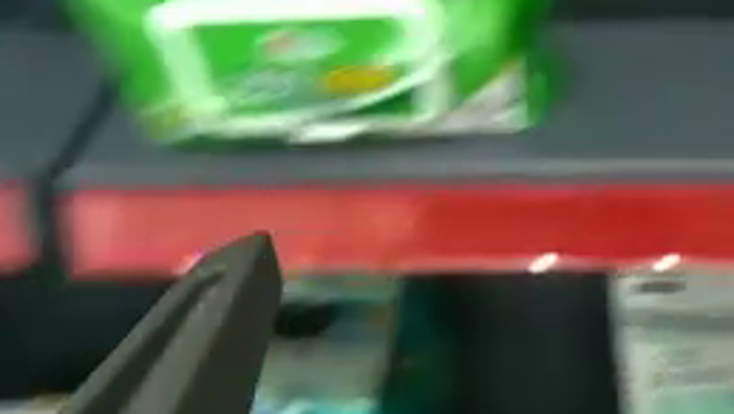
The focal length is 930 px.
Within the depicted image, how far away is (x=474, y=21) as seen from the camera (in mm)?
404

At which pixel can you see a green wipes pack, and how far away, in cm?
(304, 12), 40.9 cm

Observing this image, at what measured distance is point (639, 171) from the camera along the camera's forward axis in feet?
1.34

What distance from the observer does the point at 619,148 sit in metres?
0.42

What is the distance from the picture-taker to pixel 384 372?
618 mm

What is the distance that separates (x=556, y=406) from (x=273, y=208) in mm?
420

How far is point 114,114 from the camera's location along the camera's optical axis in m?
0.51

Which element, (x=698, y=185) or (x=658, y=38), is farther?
(x=658, y=38)

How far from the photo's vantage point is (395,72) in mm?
421

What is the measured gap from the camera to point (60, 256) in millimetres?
483

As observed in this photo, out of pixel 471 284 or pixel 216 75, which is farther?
pixel 471 284

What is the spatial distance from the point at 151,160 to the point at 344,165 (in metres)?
0.09

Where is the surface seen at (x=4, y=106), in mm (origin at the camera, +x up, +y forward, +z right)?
(48, 525, -176)

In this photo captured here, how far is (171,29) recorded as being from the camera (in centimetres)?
42.5

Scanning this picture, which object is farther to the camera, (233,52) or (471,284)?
(471,284)

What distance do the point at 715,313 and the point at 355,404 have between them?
29.2 cm

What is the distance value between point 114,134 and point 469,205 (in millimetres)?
180

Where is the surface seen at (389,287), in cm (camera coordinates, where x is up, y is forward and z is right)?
(-5.9, 67.8, 1.9)
